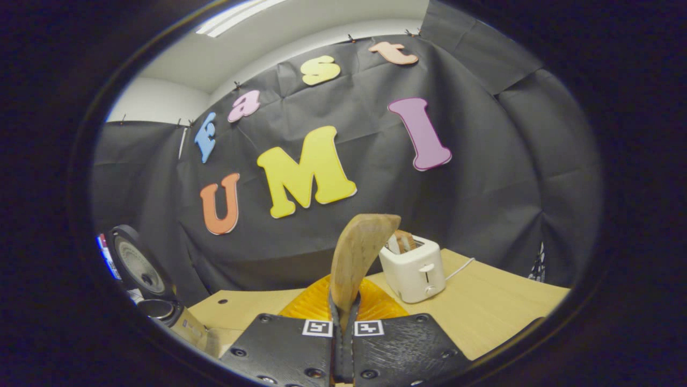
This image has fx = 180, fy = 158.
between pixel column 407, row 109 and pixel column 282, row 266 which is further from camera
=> pixel column 282, row 266
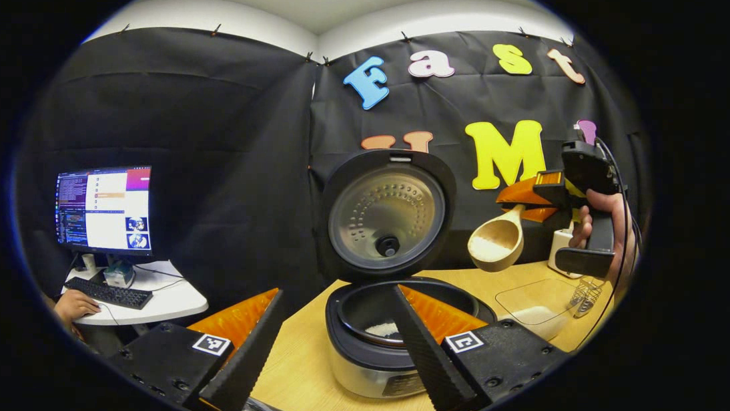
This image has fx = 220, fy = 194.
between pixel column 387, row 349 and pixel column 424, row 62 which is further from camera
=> pixel column 424, row 62
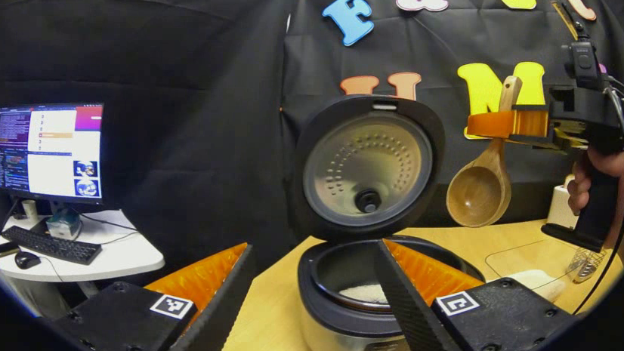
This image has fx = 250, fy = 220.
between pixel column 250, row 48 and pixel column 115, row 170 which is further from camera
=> pixel column 250, row 48
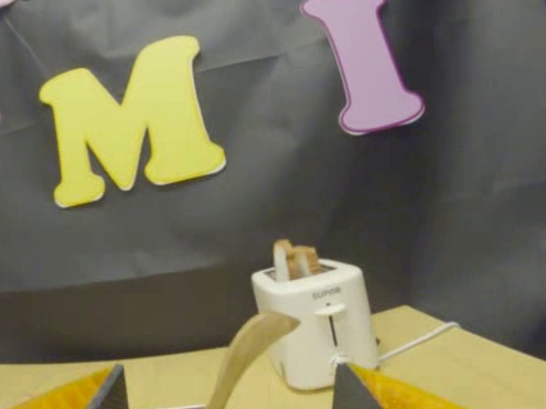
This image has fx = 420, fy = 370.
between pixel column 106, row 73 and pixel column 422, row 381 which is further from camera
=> pixel column 106, row 73
